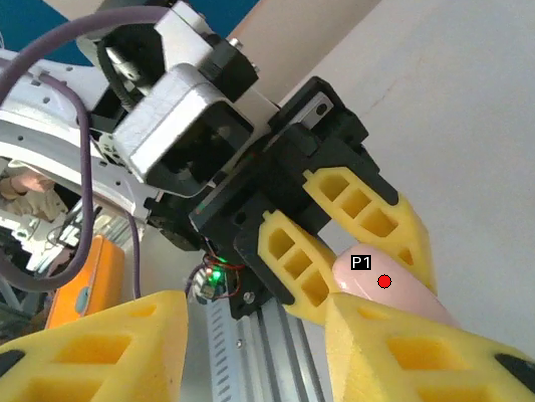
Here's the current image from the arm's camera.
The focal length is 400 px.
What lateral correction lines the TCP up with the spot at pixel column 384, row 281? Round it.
right: 4 cm

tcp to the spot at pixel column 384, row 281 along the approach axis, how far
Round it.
3 cm

